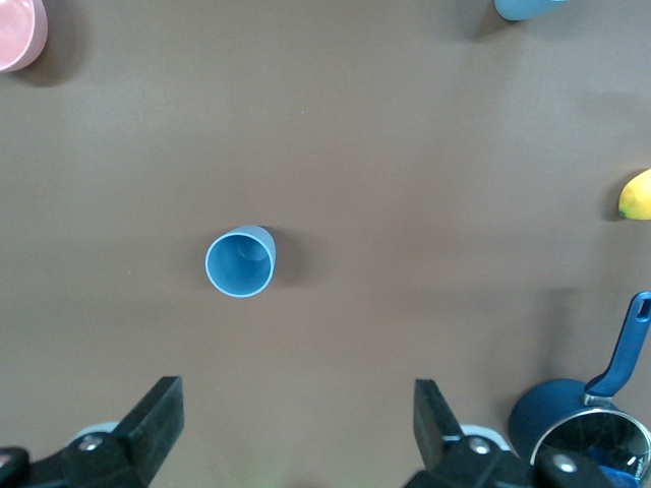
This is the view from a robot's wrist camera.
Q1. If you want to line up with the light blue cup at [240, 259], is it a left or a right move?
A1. Left.

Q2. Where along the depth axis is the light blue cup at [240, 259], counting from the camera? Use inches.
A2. 21.8 inches.

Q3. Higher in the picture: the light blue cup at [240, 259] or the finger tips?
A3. The light blue cup at [240, 259].

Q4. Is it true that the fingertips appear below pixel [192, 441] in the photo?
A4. No.

